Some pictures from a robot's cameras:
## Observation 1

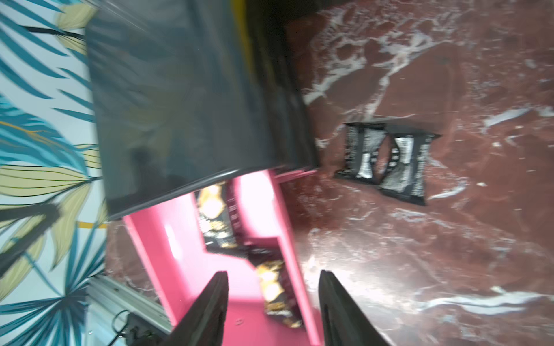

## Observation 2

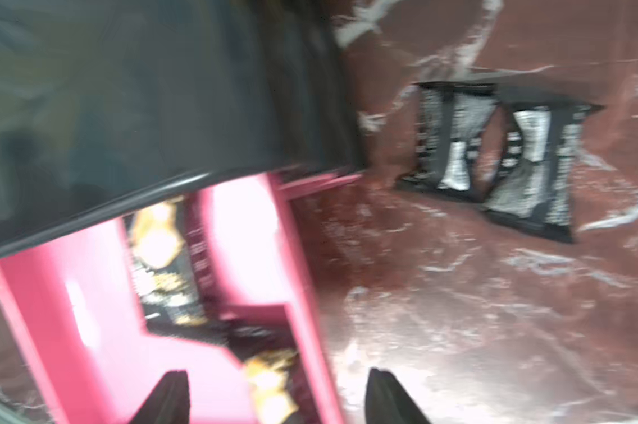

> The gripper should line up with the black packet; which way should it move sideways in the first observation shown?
right
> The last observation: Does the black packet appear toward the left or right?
right
